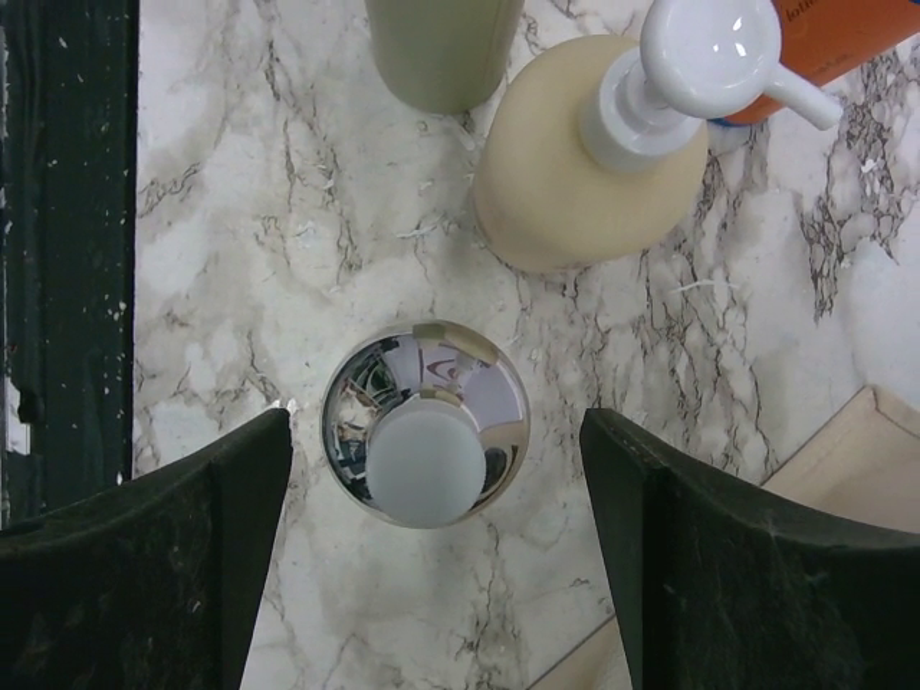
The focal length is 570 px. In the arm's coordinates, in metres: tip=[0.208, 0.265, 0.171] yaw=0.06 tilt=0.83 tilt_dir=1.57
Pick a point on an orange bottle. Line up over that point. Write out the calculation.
Orange bottle: pixel (831, 36)
Spot straight below the gripper: (436, 417)
Gap right in the picture ≈ 0.153 m
Gap up in the picture ≈ 0.132 m
Picture right, in the arm's axes = (cos(yaw), sin(yaw)) = (cos(0.06), sin(0.06)) = (0.998, 0.060)
Picture up, in the arm's axes = (-sin(yaw), cos(yaw)) = (-0.060, 0.998)
Move = gap right × picture right + gap up × picture up = 0.153 × (0.998, 0.060) + 0.132 × (-0.060, 0.998) = (0.145, 0.141) m
New position = tip + move = (0.208, 0.265) + (0.145, 0.141) = (0.353, 0.406) m
Distance to move = √(0.145² + 0.141²) = 0.202 m
Lined up before moving (within 0.02 m)? 0.202 ≥ 0.02, so no
